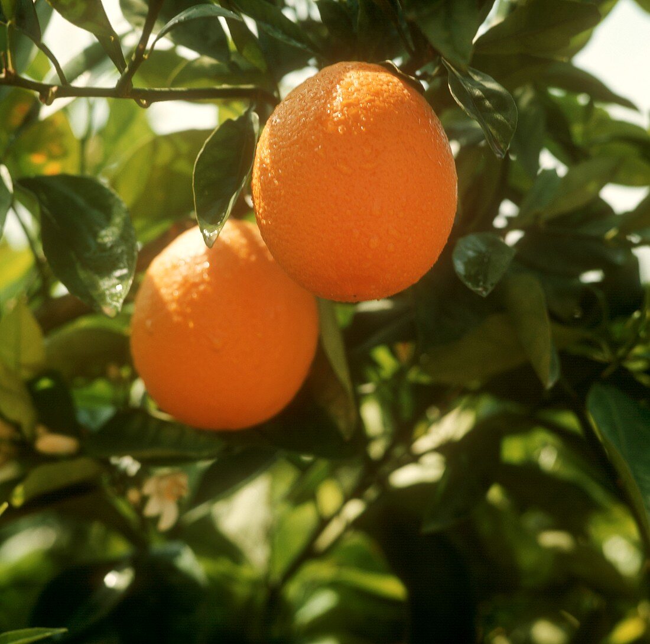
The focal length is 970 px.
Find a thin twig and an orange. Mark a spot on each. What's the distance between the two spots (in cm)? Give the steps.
Thin twig: pixel (53, 62), depth ≈ 34.0 cm
Orange: pixel (356, 183), depth ≈ 31.3 cm
Difference in the image plane ≈ 11.5 cm
Depth difference = 34.0 - 31.3 = 2.7 cm
Straight-line distance = √(difference in the image plane² + depth difference²) = √(11.5² + 2.7²) = 11.8 cm
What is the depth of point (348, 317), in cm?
47.6
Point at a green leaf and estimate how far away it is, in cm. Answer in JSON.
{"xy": [485, 352], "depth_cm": 41.8}
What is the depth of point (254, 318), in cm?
37.5
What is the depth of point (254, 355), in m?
0.376
